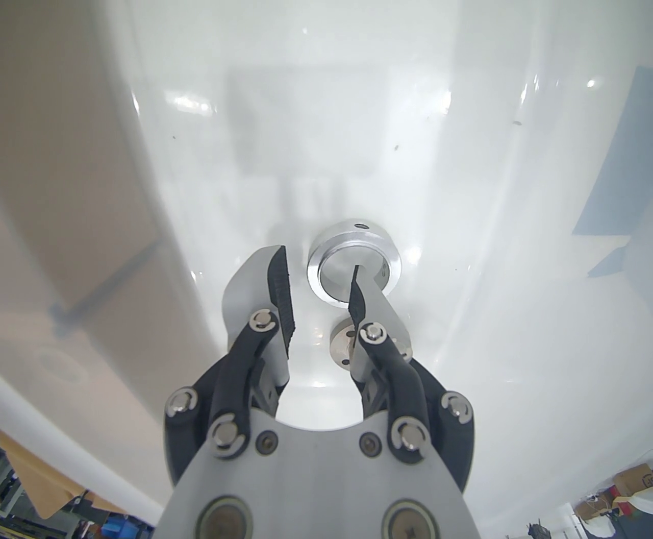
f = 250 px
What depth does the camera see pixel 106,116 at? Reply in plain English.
Looking through the camera, pixel 106,116 is about 92 millimeters away.
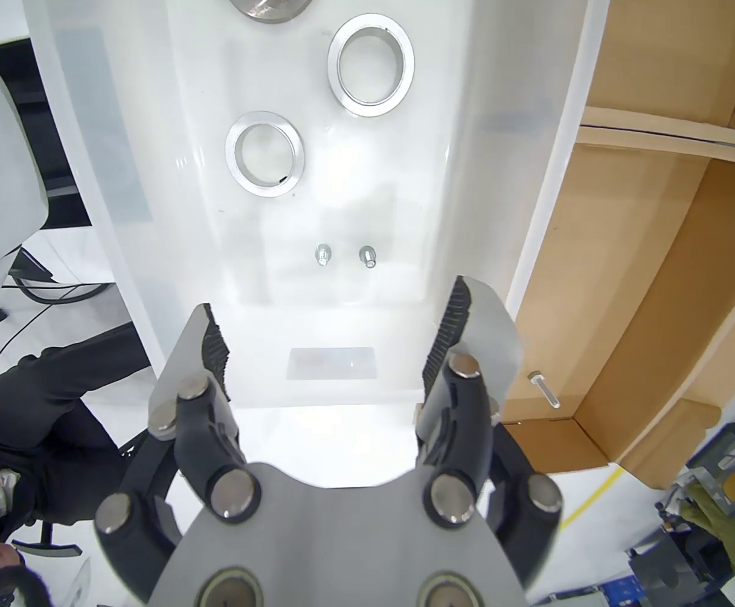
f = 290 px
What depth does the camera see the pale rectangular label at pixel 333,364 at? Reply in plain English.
Looking through the camera, the pale rectangular label at pixel 333,364 is about 200 millimeters away.
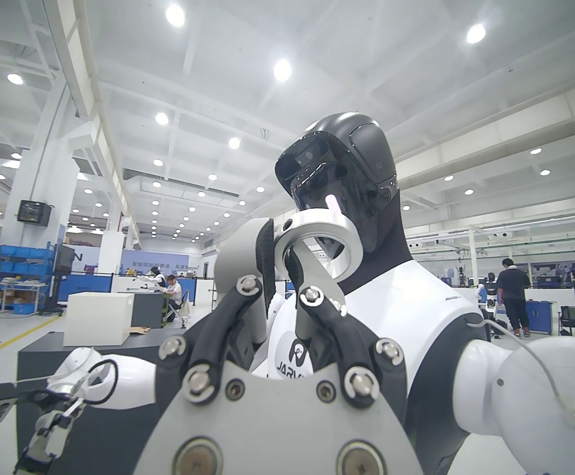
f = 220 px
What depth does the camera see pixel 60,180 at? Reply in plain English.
Looking through the camera, pixel 60,180 is about 4905 millimeters away.
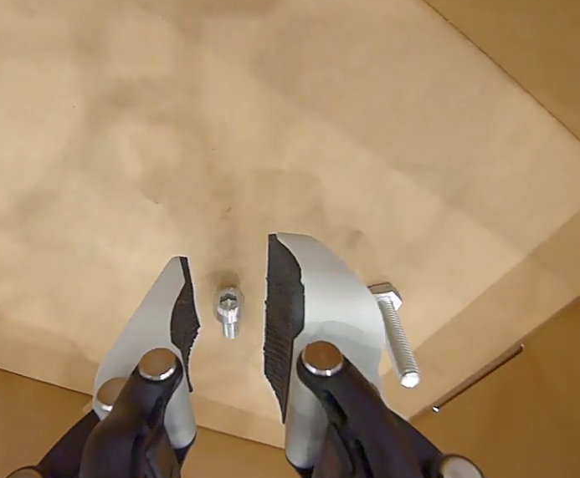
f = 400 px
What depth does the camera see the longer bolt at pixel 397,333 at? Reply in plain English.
Looking through the camera, the longer bolt at pixel 397,333 is about 142 millimeters away.
